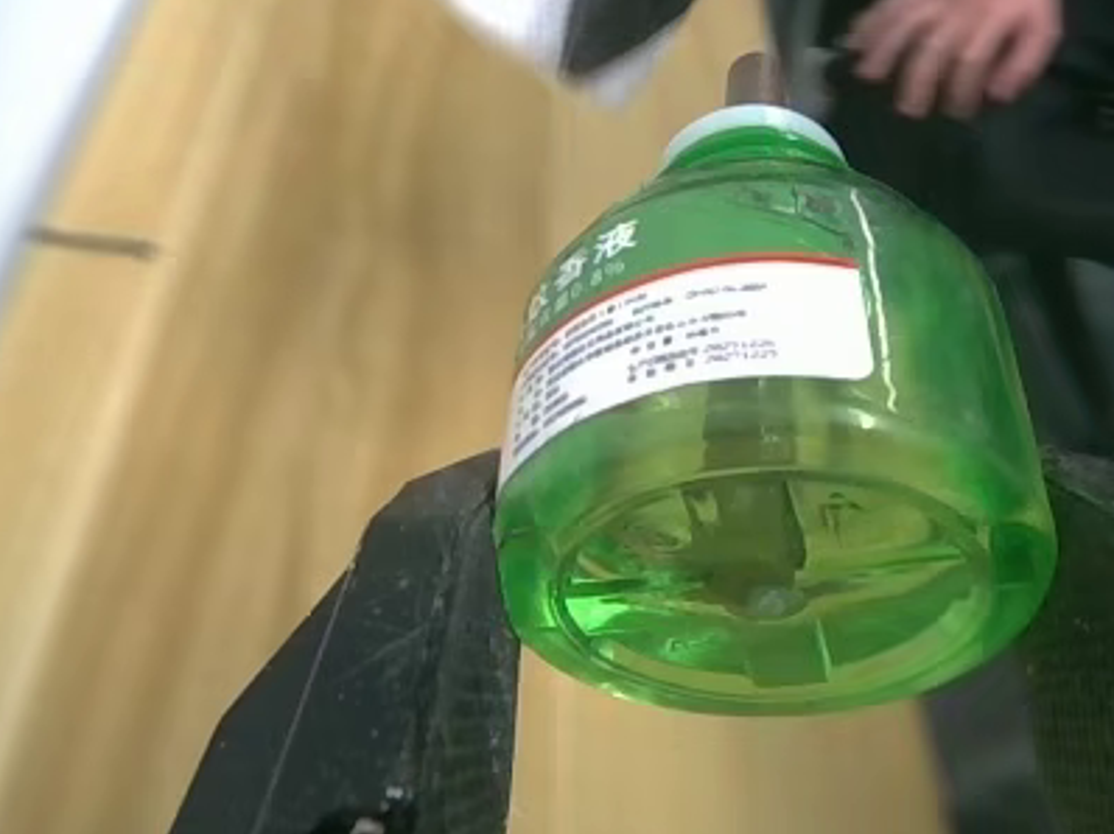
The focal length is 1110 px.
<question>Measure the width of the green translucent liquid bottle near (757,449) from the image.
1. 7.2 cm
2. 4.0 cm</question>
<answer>2</answer>
